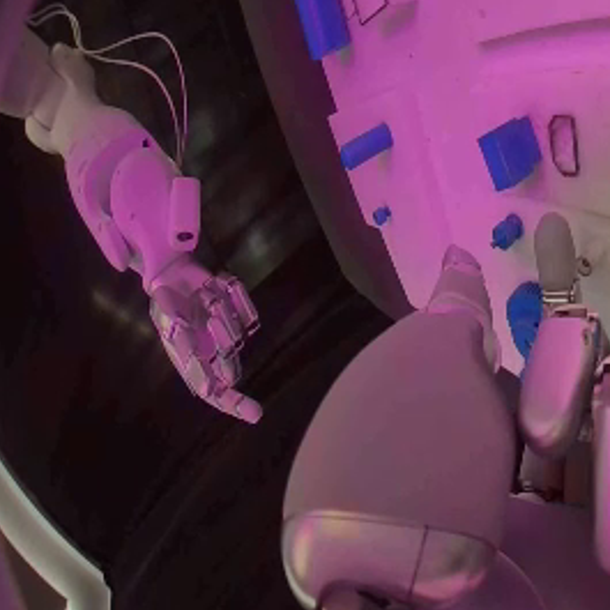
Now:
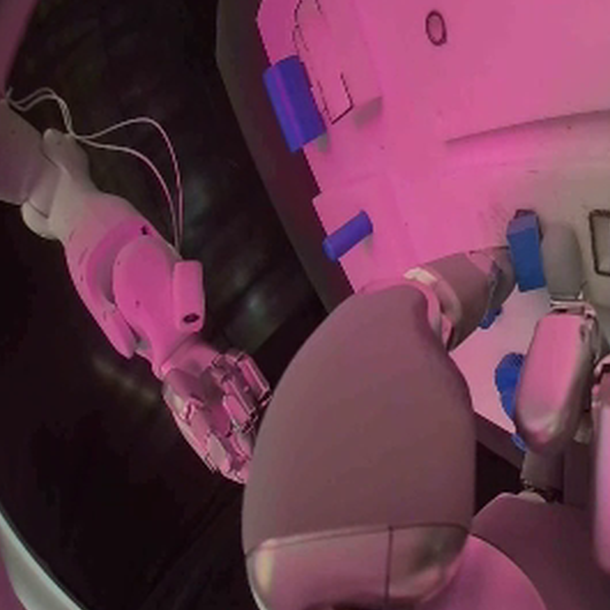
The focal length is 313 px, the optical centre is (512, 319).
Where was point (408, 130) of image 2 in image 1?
[442, 34]
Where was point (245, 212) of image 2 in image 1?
[252, 146]
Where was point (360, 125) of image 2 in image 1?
[388, 34]
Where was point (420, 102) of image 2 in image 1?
[459, 4]
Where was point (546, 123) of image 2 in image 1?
[593, 27]
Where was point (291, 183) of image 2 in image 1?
[305, 105]
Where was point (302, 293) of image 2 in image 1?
[306, 232]
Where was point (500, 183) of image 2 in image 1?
[539, 85]
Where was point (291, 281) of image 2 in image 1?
[295, 220]
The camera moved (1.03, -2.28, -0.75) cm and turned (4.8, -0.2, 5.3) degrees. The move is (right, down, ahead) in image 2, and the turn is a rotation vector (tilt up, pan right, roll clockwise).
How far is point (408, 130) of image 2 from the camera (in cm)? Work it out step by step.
Match in image 1: (442, 34)
Lens distortion: too large to triangulate
Depth ≈ 15.9 cm
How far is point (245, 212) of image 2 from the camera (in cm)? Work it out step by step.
Match in image 1: (252, 146)
Lens distortion: too large to triangulate
Depth ≈ 75.2 cm
